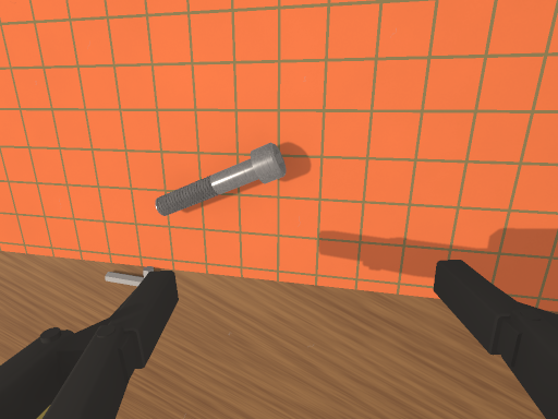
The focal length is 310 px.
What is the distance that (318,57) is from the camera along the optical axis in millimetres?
152

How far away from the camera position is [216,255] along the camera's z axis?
196 millimetres

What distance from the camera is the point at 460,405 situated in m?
0.19

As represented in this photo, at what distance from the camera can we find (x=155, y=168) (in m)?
0.19

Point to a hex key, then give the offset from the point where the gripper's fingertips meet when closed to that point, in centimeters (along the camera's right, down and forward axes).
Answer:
(128, 278), offset (-11.1, 1.8, 8.6)

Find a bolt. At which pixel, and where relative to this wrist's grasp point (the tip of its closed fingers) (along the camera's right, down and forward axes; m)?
(226, 180), offset (-0.038, -0.043, 0.041)

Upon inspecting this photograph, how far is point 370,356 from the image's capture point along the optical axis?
0.643 feet

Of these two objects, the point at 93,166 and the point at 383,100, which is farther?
the point at 93,166

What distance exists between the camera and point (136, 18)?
16.4 centimetres

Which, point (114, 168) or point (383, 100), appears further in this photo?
point (114, 168)

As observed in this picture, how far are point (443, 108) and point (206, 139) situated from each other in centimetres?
12.1

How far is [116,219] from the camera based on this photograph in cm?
20.4

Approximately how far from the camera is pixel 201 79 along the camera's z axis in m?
0.17

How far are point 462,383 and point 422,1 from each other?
0.681 feet

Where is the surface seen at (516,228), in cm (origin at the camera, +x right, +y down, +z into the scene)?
(11.8, 1.0, 15.7)

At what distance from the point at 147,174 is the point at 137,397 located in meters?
0.18

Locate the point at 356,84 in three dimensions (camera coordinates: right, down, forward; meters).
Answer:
(0.038, -0.061, 0.152)

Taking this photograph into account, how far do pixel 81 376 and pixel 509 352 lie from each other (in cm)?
10.9

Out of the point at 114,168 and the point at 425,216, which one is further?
the point at 114,168
